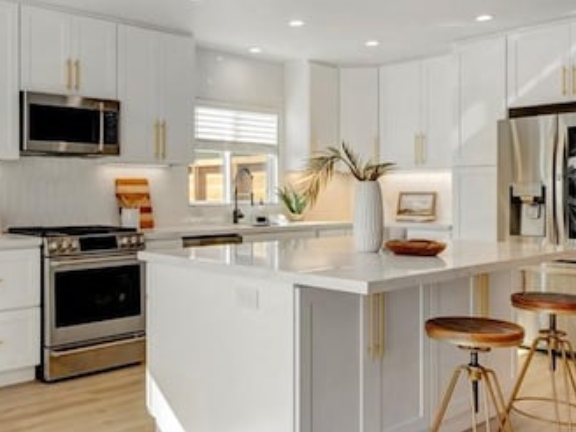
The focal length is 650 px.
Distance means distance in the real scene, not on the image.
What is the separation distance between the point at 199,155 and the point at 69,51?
1.75 metres

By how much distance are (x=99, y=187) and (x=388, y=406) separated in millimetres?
2937

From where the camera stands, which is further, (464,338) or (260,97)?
(260,97)

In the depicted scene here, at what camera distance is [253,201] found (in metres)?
6.20

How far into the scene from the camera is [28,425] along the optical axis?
3200mm

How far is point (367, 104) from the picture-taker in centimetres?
668

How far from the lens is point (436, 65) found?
6.32m

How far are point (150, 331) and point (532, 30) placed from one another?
382cm

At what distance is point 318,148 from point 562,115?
2191 mm

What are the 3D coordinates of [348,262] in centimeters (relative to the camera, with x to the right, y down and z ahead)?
(23, 18, 265)

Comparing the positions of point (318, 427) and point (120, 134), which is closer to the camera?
point (318, 427)

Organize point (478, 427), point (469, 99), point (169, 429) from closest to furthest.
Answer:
point (169, 429) → point (478, 427) → point (469, 99)

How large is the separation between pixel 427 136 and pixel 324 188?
110 centimetres

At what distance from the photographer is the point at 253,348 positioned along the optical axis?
2.55 metres

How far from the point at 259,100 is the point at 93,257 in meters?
2.68

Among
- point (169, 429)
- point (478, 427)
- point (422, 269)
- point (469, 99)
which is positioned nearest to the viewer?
point (422, 269)

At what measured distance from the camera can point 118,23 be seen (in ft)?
15.0

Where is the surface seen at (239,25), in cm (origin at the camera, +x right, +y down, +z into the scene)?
(-37, -145, 493)

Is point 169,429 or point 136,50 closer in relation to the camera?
point 169,429

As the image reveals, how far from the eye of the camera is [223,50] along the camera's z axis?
580 cm

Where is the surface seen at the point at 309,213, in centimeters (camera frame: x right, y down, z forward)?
(20, -3, 659)

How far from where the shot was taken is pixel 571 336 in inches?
197

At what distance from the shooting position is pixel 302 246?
3309mm
